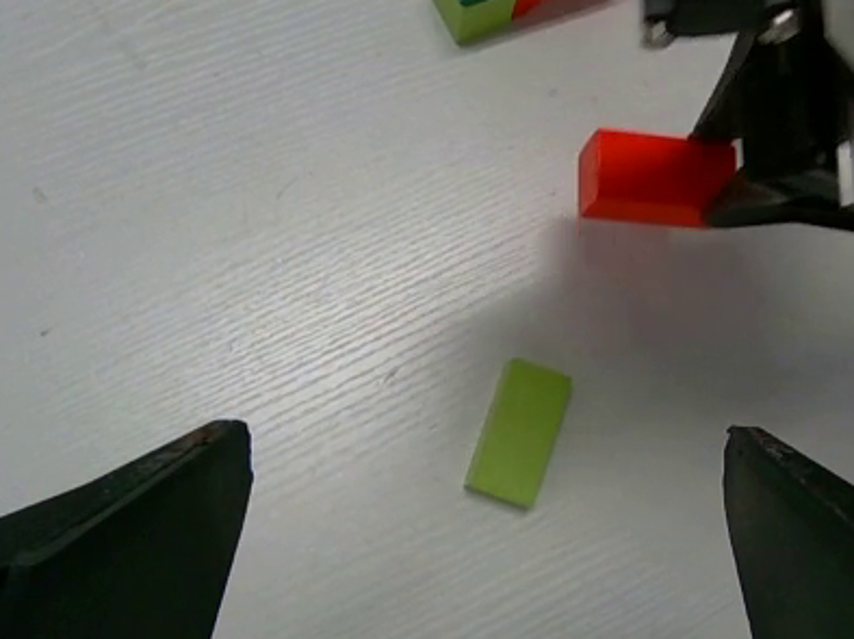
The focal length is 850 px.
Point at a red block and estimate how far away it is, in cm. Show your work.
Position in the image: (647, 178)
Edge pixels: (652, 222), (660, 137)
Apparent size = √((660 - 652)² + (222 - 137)²) = 85 px
True size ≈ 2.8 cm
Distance from the camera = focal length · true size / apparent size = 850 · 2.8 / 85 = 28.0 cm
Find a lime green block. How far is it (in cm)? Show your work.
Position in the image: (521, 427)
Edge pixels: (498, 497), (541, 367)
Apparent size = √((541 - 498)² + (497 - 367)²) = 137 px
True size ≈ 4.9 cm
Distance from the camera = focal length · true size / apparent size = 850 · 4.9 / 137 = 30.4 cm
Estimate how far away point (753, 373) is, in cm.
33.7
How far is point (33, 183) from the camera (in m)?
0.311
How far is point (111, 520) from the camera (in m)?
0.101
